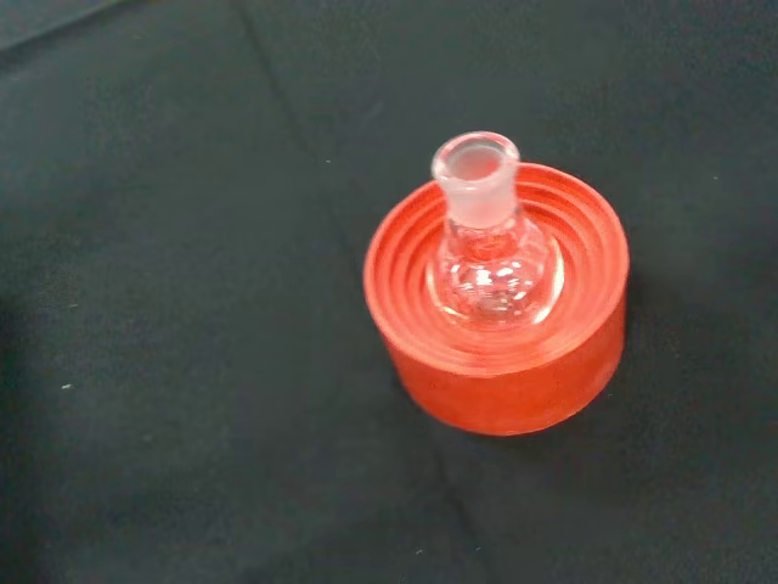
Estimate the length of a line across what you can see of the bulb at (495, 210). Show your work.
Real size ≈ 6.9 cm
Endpoints: (495, 134), (495, 327)
Size in pixels = 327 - 134 = 193 px
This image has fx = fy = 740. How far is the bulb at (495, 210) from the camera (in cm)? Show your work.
Distance = focal length · real size / size in pixels = 740 · 6.9 / 193 = 26.5 cm
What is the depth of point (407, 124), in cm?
39.3
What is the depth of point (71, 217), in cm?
40.7
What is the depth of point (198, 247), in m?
0.373
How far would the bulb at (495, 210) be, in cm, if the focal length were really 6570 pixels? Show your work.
Distance = focal length · real size / size in pixels = 6570 · 6.9 / 193 = 234.9 cm
